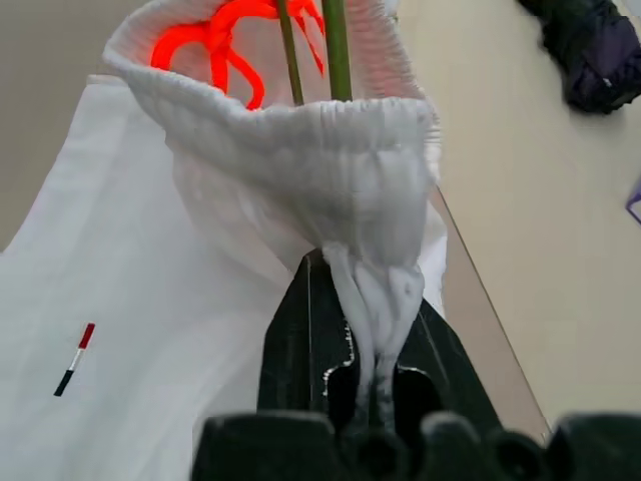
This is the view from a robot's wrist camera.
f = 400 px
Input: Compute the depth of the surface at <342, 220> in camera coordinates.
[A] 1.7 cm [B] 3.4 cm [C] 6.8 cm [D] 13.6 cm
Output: C
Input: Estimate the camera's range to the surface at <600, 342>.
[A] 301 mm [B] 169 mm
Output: A
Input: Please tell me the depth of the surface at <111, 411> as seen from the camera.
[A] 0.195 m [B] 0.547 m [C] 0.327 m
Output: A
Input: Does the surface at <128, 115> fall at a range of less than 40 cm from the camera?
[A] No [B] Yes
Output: B
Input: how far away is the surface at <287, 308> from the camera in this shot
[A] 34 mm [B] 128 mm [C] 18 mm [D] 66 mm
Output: D
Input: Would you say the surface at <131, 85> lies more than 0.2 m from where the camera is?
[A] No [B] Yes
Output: A
